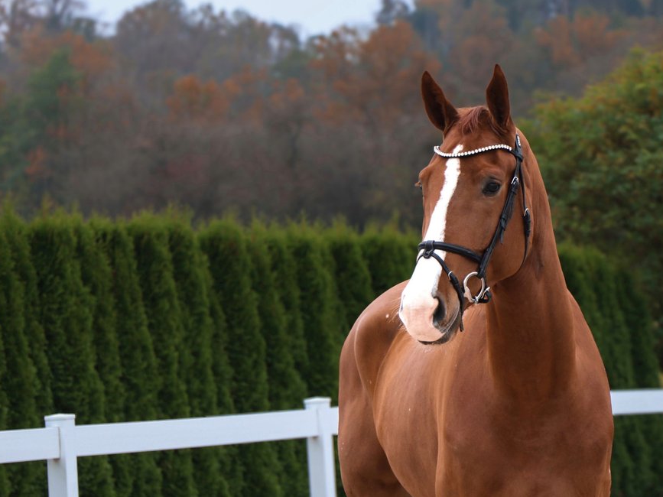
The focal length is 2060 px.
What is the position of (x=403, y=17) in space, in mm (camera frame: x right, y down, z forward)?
(2347, -7528, 67298)

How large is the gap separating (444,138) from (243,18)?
5954 cm

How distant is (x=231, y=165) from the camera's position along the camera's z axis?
55.2 metres

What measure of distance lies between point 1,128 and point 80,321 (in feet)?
123

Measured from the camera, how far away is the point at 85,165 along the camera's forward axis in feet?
174

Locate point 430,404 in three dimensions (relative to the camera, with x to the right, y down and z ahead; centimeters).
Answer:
(38, 60, 788)

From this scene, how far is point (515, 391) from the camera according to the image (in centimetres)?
666

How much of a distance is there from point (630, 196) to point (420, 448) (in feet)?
58.3

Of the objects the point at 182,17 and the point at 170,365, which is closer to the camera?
the point at 170,365

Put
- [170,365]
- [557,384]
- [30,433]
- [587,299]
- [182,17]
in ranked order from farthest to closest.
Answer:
1. [182,17]
2. [587,299]
3. [170,365]
4. [30,433]
5. [557,384]

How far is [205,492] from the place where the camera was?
15.5 metres

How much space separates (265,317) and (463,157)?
36.0ft

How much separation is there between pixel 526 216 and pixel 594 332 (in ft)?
52.5

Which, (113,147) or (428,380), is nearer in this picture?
(428,380)

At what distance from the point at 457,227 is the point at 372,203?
4856 cm

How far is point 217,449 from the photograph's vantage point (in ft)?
51.9

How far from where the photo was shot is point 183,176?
2141 inches

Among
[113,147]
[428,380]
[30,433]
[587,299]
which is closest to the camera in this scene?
[428,380]

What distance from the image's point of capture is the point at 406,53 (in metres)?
60.9

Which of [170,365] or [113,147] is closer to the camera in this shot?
[170,365]

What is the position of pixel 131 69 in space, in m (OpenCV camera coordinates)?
(-5.70, -5.10, 59.01)

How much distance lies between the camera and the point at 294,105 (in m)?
58.5

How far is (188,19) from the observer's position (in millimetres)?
64787
